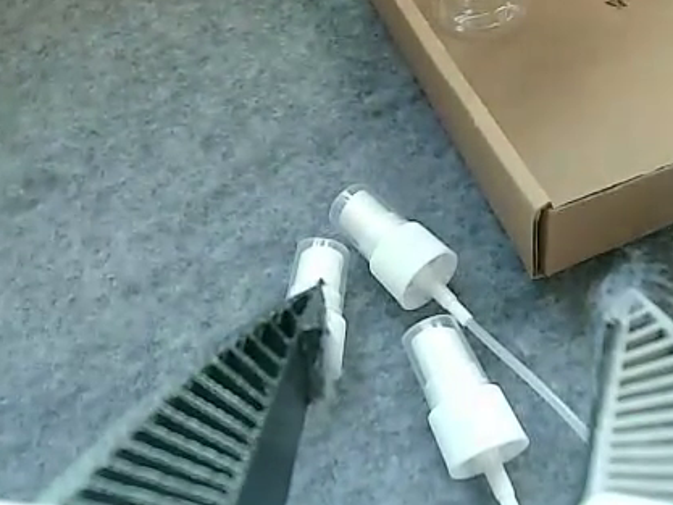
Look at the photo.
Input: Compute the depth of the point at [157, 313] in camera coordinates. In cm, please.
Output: 25.7 centimeters.
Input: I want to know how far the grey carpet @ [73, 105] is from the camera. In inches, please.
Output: 12.6 inches.
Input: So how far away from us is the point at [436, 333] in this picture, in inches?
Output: 8.6 inches.
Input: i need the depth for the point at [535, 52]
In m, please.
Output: 0.281 meters.
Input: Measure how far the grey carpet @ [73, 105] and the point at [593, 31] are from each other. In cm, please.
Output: 22.2 centimeters.
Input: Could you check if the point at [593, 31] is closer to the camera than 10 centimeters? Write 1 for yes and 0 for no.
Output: 0
